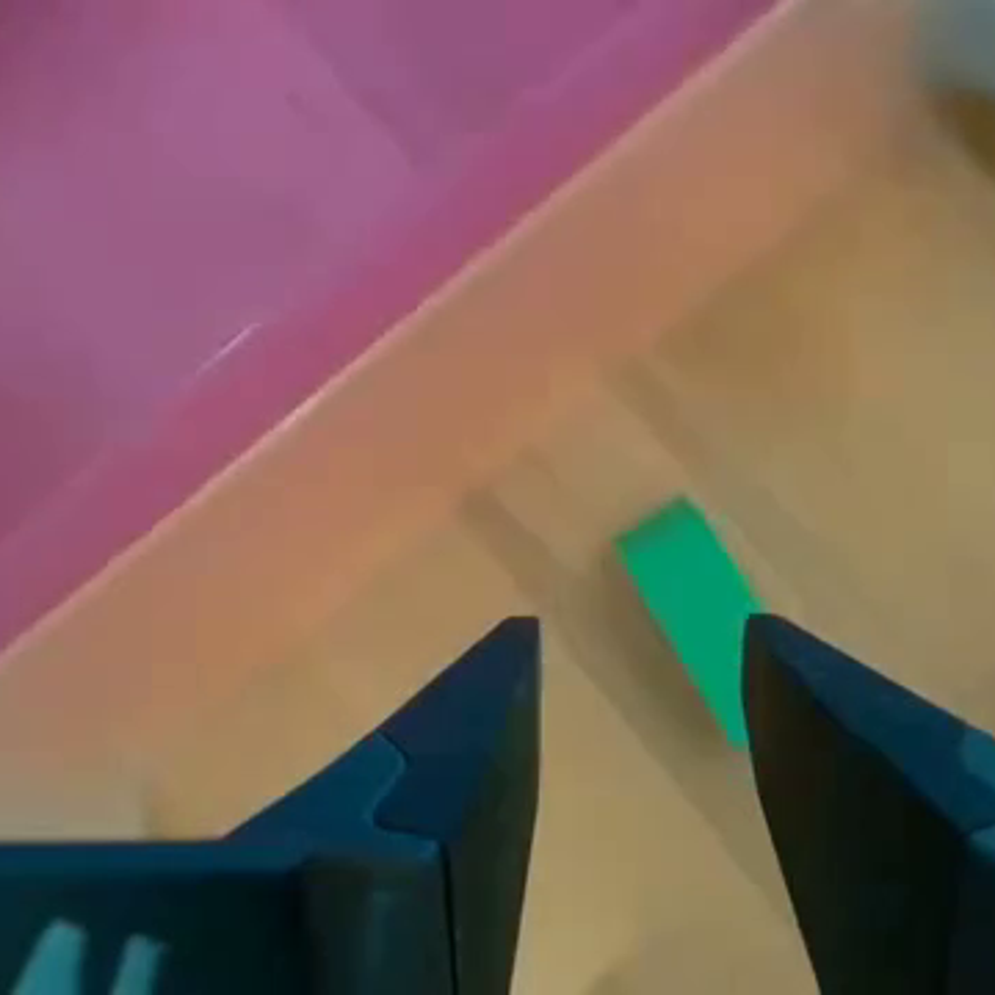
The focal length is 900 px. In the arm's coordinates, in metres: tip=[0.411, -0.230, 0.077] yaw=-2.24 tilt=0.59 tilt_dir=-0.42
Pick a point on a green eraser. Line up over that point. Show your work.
Green eraser: at (686, 609)
Spot straight below the gripper: (678, 668)
Gap right in the image ≈ 0.002 m
Gap up in the image ≈ 0.012 m
Image right, in the arm's axes = (cos(yaw), sin(yaw)) = (cos(-2.24), sin(-2.24)) = (-0.620, -0.784)
Image up, in the arm's axes = (-sin(yaw), cos(yaw)) = (0.784, -0.620)
Move = gap right × image right + gap up × image up = 0.002 × (-0.620, -0.784) + 0.012 × (0.784, -0.620) = (0.008, -0.009) m
New position = tip + move = (0.411, -0.230) + (0.008, -0.009) = (0.419, -0.239) m
Distance to move = √(0.008² + (-0.009)²) = 0.012 m
Lined up before moving (within 0.02 m)? 0.012 < 0.02, so yes
